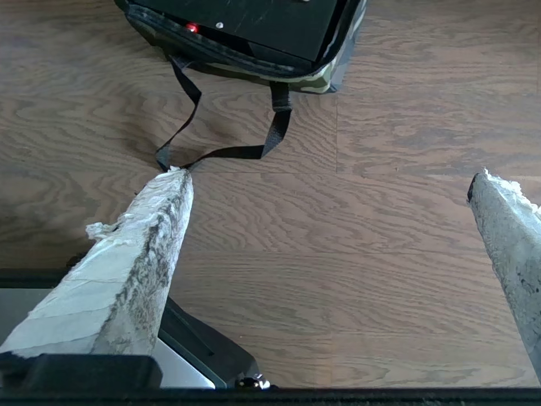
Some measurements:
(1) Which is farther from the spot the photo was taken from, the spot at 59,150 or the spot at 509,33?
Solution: spot at 59,150
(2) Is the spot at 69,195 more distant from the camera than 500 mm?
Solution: Yep
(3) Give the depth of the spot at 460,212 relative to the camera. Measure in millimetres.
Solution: 561
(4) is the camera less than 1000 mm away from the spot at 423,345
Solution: Yep
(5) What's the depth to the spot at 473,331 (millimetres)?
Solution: 562
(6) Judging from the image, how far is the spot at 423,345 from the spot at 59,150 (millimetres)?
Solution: 696
